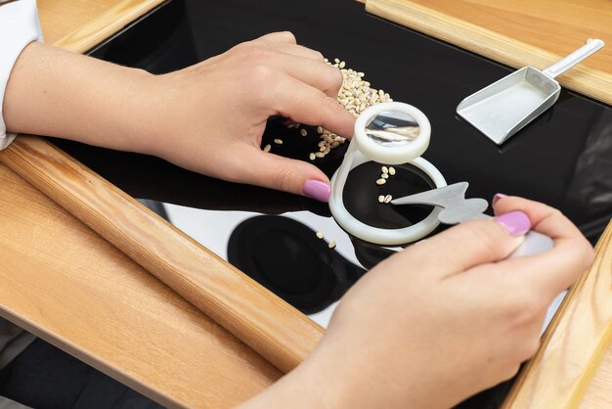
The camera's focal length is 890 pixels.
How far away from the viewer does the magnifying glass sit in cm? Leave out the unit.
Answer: 48.8
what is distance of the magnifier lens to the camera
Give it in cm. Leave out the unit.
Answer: 50.2
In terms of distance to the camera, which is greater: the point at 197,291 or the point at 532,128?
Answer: point at 532,128
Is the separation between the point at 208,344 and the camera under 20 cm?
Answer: no
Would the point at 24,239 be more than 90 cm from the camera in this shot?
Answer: no
